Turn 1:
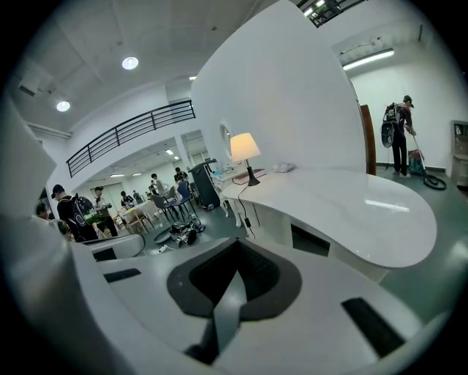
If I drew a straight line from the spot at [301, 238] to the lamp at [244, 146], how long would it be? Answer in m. 1.11
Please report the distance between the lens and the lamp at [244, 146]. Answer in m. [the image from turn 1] 0.70
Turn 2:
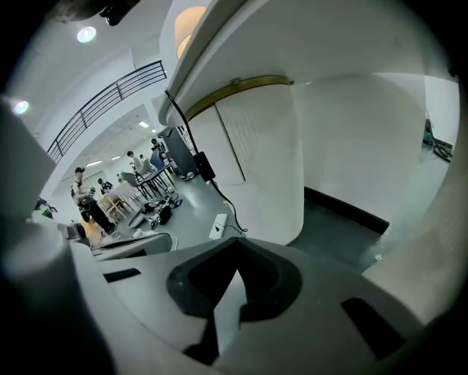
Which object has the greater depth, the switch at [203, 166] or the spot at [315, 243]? spot at [315, 243]
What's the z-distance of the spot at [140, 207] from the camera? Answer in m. 1.90
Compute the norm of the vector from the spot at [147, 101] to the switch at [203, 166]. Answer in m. 4.08
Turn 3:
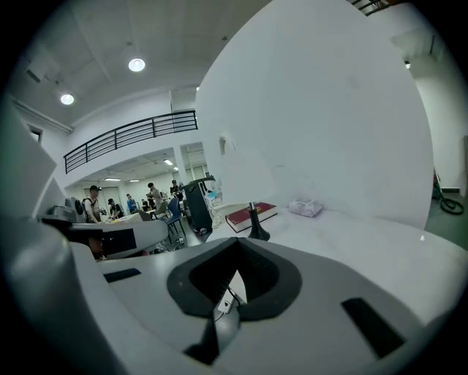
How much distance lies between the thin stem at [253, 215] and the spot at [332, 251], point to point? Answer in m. 0.31
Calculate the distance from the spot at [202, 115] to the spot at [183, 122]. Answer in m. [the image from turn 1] 1.25
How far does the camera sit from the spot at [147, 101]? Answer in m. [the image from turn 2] 2.27
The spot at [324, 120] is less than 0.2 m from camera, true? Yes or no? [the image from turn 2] no
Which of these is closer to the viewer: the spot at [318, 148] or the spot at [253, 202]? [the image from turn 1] spot at [253, 202]
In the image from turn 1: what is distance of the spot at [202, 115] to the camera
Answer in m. 2.79
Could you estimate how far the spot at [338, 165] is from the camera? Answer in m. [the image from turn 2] 0.45
